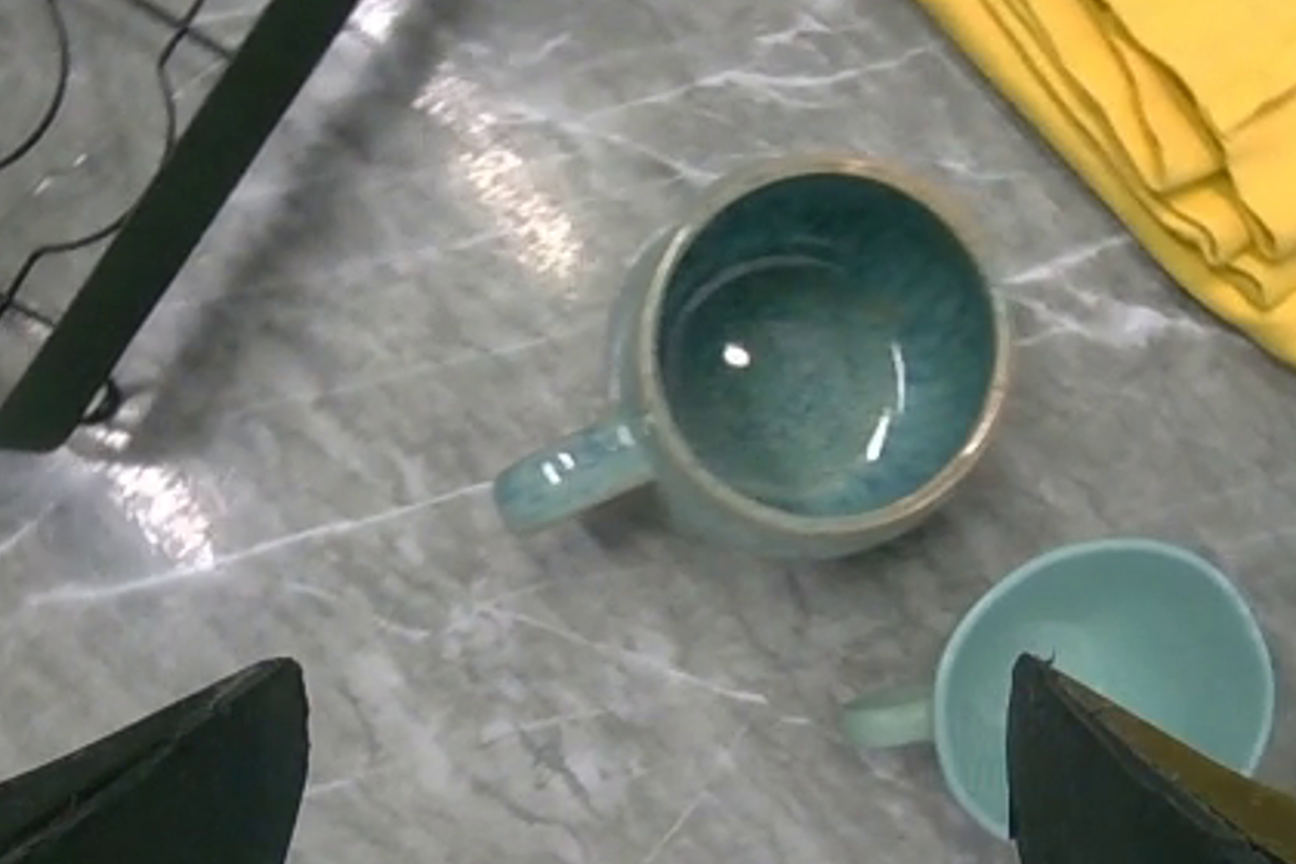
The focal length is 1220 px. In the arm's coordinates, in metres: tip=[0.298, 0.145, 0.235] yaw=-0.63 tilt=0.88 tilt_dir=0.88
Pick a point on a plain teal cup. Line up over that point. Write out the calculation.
Plain teal cup: pixel (1140, 621)
Spot straight below the gripper: (626, 598)
Error right in the picture ~ 0.150 m
Error up in the picture ~ -0.006 m
Picture right, in the arm's axes = (cos(yaw), sin(yaw)) = (cos(-0.63), sin(-0.63)) = (0.808, -0.589)
Picture up, in the arm's axes = (-sin(yaw), cos(yaw)) = (0.589, 0.808)
Move = error right * picture right + error up * picture up = 0.150 * (0.808, -0.589) + (-0.006) * (0.589, 0.808) = (0.118, -0.093) m
Goal = tip + move = (0.298, 0.145) + (0.118, -0.093) = (0.416, 0.052) m
Length of the move = sqrt(0.118**2 + (-0.093)**2) = 0.150 m
Lined up already (within 0.02 m)? 0.150 >= 0.02, so no
